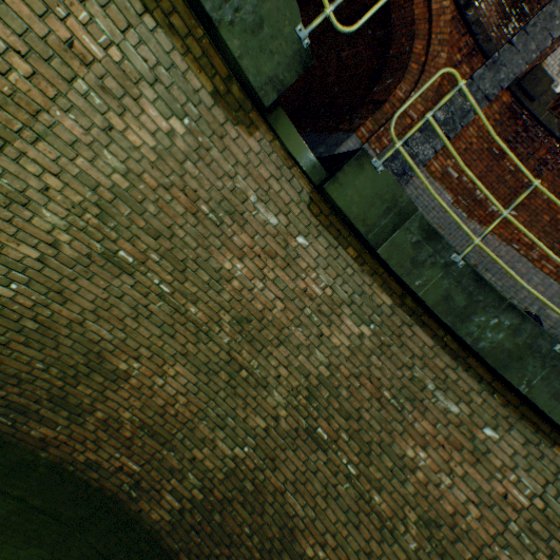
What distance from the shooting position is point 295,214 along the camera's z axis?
3921 millimetres

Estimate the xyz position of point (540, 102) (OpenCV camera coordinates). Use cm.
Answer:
(570, -387, 711)

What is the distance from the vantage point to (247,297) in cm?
405

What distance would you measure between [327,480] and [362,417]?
2.83 ft

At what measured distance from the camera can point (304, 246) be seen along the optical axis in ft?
13.2

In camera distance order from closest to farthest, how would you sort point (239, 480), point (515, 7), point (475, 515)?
point (475, 515), point (239, 480), point (515, 7)

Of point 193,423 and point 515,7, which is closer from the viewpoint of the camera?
point 193,423

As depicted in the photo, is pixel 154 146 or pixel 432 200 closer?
pixel 154 146

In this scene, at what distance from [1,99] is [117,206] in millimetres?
1079

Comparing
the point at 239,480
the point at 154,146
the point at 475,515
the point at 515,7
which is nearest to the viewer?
the point at 154,146

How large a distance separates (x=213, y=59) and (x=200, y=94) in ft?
1.00

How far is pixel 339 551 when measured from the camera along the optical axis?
12.8 feet

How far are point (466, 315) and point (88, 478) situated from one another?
487cm

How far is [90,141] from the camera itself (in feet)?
9.43

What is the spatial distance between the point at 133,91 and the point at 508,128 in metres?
7.83

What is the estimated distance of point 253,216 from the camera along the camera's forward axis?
149 inches

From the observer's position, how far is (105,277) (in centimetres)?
351

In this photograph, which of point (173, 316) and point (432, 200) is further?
point (432, 200)

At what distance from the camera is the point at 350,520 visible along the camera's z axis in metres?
3.95

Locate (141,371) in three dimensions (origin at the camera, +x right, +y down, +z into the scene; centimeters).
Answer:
(-160, 107, 402)

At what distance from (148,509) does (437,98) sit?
8.83 m

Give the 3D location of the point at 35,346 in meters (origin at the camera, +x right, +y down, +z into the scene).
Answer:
(-2.48, 0.67, 3.54)

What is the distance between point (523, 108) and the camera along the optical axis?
7.15 metres
